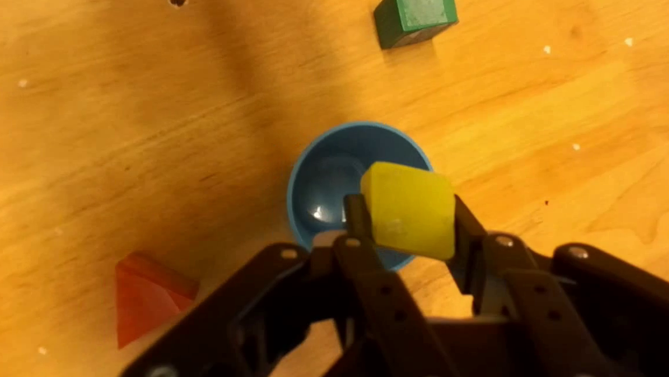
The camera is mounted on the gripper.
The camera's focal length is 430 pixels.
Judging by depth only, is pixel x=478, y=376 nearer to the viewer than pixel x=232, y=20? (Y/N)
Y.

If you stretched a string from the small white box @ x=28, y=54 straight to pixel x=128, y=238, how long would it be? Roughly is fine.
No small white box in view, so I can't say.

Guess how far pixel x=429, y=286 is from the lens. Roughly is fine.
32 cm.

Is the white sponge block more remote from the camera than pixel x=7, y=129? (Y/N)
The camera can't see the white sponge block from here.

